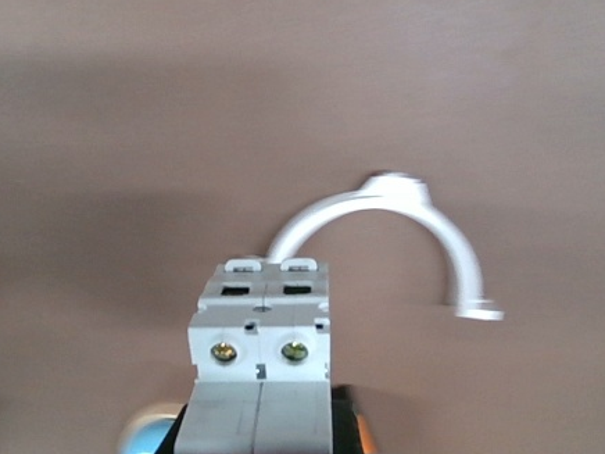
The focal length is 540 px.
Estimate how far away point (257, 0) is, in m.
0.28
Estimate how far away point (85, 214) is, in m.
0.31
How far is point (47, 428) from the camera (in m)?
0.36
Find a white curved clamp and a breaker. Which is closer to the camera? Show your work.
White curved clamp: at (389, 190), depth ~ 29.9 cm
Breaker: at (253, 446), depth ~ 12.0 cm
Comparison: 12.0 < 29.9
Closer to the camera: breaker
